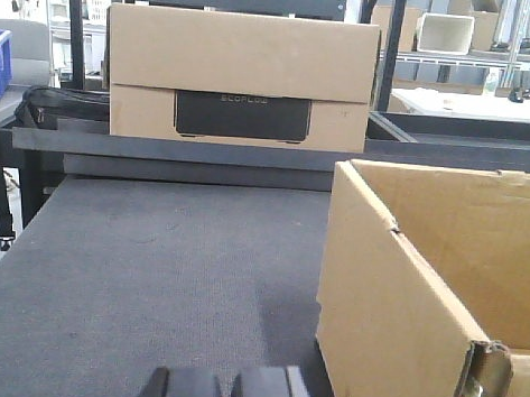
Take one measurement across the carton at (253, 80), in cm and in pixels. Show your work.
Physical span ≈ 46.6 cm
Edge pixels: (109, 68), (371, 90)
Apparent span = √((371 − 109)² + (90 − 68)²) = 263 px
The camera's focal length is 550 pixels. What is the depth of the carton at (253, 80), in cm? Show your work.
Depth = focal length × physical span / apparent span = 550 × 46.6 / 263 = 97.5 cm
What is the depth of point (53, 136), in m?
0.988
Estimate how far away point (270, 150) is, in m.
1.000
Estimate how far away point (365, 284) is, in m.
0.397
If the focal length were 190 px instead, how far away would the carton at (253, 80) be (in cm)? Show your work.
Depth = focal length × physical span / apparent span = 190 × 46.6 / 263 = 33.7 cm
